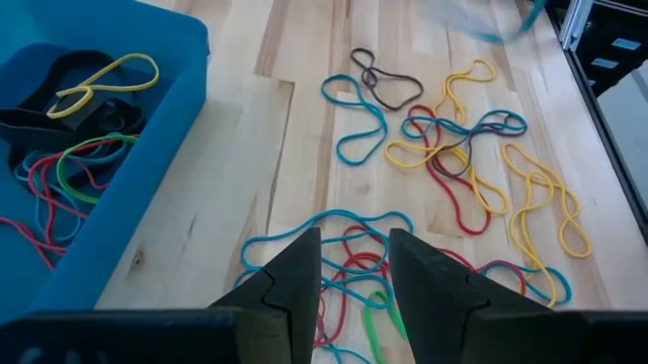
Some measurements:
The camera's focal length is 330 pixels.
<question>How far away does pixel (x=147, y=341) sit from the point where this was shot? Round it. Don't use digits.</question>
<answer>Three centimetres.</answer>
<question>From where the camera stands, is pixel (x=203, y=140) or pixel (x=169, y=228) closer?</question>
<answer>Pixel (x=169, y=228).</answer>
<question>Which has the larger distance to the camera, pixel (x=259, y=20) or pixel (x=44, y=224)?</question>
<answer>Pixel (x=259, y=20).</answer>
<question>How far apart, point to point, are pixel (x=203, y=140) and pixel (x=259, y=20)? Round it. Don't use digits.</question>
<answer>Eighteen centimetres.</answer>
